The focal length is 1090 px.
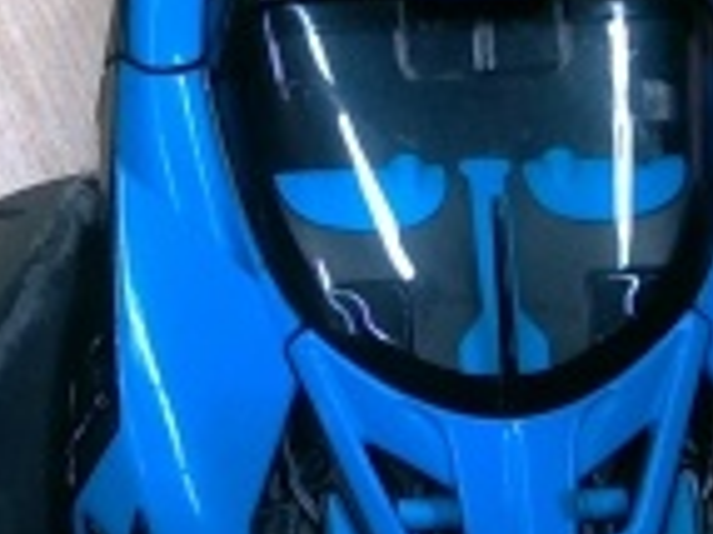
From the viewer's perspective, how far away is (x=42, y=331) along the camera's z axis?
0.075m

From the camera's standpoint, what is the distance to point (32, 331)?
0.074 metres

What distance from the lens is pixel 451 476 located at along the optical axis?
0.070 m

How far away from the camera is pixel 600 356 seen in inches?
2.84

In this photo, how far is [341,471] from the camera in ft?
0.232

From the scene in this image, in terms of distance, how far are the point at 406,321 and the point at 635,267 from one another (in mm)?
16

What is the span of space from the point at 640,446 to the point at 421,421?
14 mm

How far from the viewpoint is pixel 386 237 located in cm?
7.4

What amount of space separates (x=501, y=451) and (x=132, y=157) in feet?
0.109

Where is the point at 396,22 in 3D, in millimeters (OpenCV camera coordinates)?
(3, -18, 76)

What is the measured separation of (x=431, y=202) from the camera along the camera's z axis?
7.4 centimetres

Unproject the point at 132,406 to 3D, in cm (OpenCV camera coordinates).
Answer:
(-1.5, 0.9, 7.4)

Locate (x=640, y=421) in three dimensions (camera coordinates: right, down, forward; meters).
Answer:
(0.018, 0.010, 0.071)

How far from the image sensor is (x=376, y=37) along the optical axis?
0.250 feet

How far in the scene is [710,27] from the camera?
0.255 ft

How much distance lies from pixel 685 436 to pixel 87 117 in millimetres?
75
